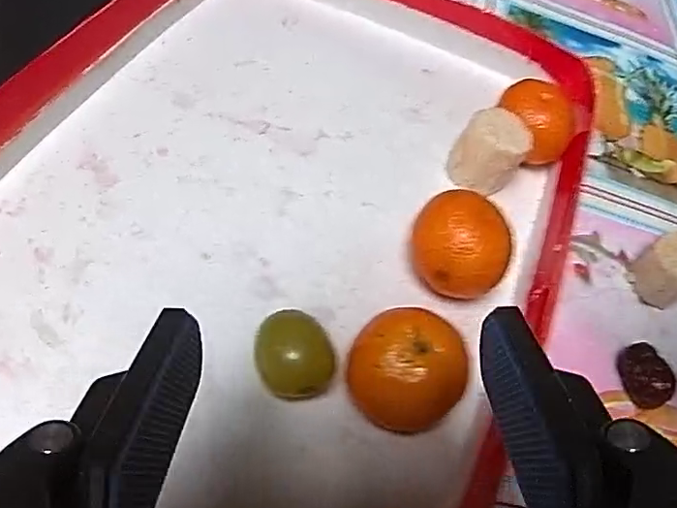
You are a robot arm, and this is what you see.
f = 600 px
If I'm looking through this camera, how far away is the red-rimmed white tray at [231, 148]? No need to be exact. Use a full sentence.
Relative to the camera, the red-rimmed white tray at [231, 148] sits at a depth of 23 cm.

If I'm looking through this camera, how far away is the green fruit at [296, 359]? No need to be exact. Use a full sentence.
Relative to the camera, the green fruit at [296, 359] sits at a depth of 16 cm.

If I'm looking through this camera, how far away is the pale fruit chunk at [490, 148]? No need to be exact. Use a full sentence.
Relative to the camera, the pale fruit chunk at [490, 148] sits at a depth of 22 cm.

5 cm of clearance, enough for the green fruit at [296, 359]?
Yes

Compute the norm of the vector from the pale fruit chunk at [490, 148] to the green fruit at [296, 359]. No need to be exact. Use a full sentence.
The estimated distance from the green fruit at [296, 359] to the pale fruit chunk at [490, 148] is 11 cm.

